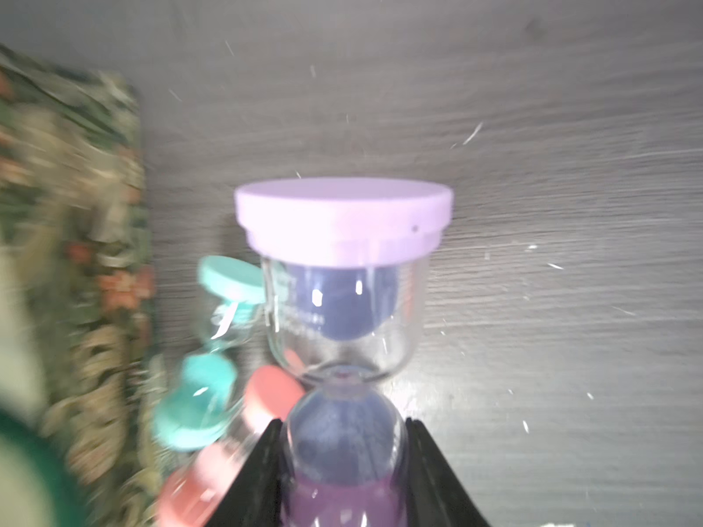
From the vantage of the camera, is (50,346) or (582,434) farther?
(582,434)

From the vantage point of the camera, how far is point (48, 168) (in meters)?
0.159

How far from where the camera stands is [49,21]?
0.200 m

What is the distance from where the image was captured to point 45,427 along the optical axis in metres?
0.144

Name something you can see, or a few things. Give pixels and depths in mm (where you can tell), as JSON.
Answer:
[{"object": "canvas bag", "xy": [80, 255], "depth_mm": 171}, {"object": "lilac hourglass", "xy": [344, 218]}]

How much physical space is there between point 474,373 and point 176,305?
0.208m

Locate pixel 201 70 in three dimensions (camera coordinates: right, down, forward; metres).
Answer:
(-0.097, -0.116, 0.192)

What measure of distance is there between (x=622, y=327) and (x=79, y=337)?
0.316m

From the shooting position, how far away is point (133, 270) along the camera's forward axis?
0.204 metres

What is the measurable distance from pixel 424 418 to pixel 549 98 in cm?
20.0

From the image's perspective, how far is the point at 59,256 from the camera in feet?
0.520

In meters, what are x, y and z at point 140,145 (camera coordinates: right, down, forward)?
(-0.143, -0.075, 0.202)

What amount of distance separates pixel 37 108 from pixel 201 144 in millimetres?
78

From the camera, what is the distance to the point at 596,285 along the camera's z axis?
0.177m

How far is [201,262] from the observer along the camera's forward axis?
205mm

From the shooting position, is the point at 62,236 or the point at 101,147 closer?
the point at 62,236

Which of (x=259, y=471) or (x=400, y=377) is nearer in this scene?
(x=259, y=471)

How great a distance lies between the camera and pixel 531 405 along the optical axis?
0.618ft
